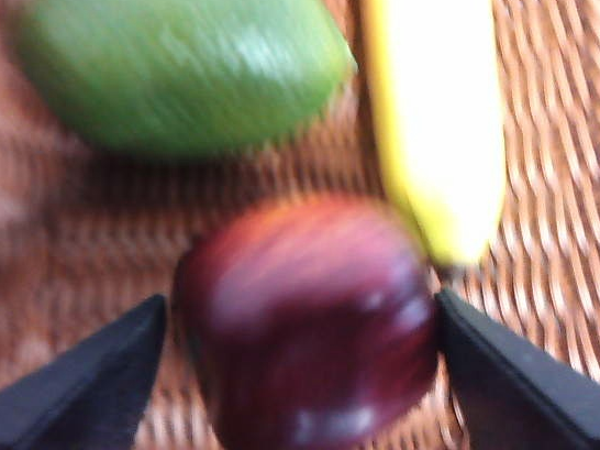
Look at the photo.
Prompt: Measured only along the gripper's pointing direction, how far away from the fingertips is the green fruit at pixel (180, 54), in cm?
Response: Close to 1.0cm.

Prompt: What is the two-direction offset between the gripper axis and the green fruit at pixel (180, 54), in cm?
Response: Move 2.8cm to the left and 5.9cm up.

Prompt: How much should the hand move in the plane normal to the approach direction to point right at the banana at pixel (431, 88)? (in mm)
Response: It's 37mm to the right and 46mm up.

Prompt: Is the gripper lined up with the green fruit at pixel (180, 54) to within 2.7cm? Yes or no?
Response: no

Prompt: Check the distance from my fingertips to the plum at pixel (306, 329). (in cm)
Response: It's 2.4cm.

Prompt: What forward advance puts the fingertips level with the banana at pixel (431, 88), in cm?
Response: 4.4cm forward.

